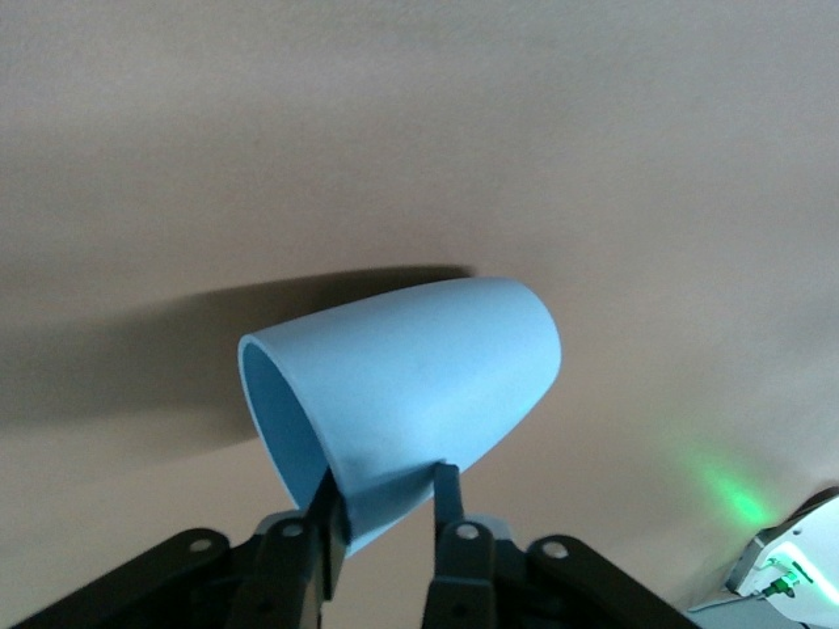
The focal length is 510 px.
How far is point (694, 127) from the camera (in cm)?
22.1
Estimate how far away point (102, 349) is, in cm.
17.7
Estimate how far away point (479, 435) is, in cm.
16.8
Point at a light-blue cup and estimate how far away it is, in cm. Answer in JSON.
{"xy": [388, 385], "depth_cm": 14.5}
